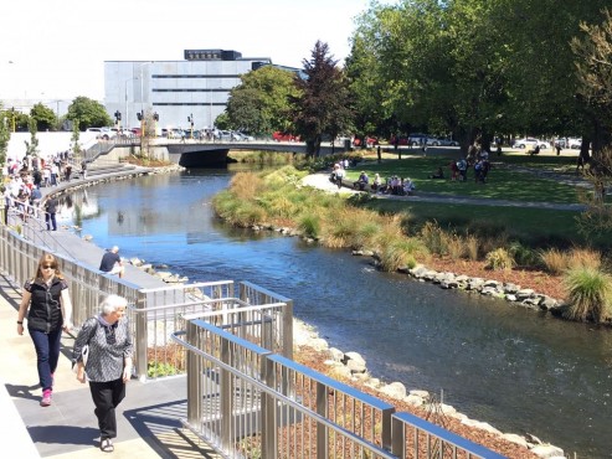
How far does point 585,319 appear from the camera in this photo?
20.1m

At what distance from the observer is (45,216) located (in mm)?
32016

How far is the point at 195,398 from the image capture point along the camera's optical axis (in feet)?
26.9

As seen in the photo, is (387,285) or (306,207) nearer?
(387,285)

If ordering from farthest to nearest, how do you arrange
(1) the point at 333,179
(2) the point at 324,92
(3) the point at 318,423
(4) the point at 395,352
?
(2) the point at 324,92 > (1) the point at 333,179 > (4) the point at 395,352 > (3) the point at 318,423

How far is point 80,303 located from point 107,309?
4.87 meters

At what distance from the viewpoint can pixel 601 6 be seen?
90.5 ft

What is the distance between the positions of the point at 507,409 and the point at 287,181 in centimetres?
3619

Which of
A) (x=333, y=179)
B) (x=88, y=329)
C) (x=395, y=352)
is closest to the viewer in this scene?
(x=88, y=329)

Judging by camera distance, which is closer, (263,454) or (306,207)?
(263,454)

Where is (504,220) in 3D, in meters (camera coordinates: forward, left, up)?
(28.87, -7.59, 0.36)

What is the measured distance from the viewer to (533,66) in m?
32.3

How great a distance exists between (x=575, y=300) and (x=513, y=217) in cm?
932

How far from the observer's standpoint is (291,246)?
106 feet

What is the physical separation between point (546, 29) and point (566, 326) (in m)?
16.0

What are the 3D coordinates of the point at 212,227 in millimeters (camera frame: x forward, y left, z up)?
(38069, 4664, 93)

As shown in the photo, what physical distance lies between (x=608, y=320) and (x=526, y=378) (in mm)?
5150

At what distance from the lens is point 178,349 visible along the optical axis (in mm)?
10925

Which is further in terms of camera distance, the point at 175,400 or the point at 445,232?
the point at 445,232

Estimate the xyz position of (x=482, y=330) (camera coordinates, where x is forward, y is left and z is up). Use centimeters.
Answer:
(1942, -453, -260)

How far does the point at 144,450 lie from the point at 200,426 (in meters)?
0.66

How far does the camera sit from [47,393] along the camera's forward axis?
29.5ft

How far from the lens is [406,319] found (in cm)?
2037
